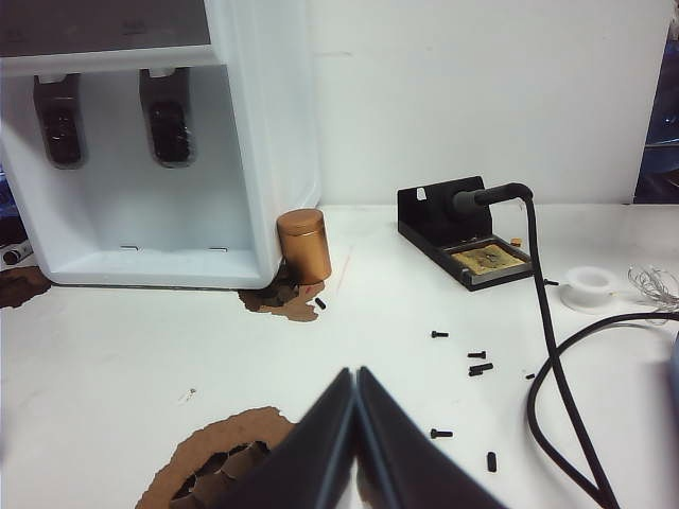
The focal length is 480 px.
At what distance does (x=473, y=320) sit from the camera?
17.01 inches

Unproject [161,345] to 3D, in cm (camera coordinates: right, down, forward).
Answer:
(-16.0, 8.0, 42.2)

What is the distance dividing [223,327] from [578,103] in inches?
20.24

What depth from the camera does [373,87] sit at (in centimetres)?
63.8

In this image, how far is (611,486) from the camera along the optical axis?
0.914 ft

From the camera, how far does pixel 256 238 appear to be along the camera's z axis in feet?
1.535

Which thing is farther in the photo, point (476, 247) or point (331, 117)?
point (331, 117)

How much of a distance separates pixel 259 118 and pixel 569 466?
36.1 cm

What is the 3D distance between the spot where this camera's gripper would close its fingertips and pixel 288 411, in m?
0.261

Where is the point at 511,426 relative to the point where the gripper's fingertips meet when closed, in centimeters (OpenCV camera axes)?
(12.0, 7.8, 22.7)

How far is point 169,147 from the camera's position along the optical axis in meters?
0.430

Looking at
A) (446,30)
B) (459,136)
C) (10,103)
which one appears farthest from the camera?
(459,136)

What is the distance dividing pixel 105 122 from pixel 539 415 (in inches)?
17.53

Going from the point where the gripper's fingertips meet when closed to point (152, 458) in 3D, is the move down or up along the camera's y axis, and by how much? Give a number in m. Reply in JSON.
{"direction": "down", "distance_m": 0.096}

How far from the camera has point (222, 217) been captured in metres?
0.507

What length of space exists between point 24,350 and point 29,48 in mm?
256

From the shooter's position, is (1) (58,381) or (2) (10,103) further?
(2) (10,103)

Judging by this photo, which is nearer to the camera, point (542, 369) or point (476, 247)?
point (542, 369)

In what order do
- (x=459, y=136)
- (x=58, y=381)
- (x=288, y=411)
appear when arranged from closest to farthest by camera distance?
(x=288, y=411), (x=58, y=381), (x=459, y=136)

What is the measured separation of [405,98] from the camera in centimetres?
63.9

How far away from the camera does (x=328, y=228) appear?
63.4 cm

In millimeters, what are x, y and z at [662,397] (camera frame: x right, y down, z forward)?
(222, 101, 339)

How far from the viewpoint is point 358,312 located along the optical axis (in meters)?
0.451

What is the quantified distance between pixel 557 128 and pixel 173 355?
0.540 meters

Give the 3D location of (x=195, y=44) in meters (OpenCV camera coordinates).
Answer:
(-0.116, -0.162, 0.374)

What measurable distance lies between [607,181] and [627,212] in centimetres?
5.6

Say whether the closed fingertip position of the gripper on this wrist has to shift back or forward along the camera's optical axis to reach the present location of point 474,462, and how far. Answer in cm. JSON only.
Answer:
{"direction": "forward", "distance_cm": 20.3}
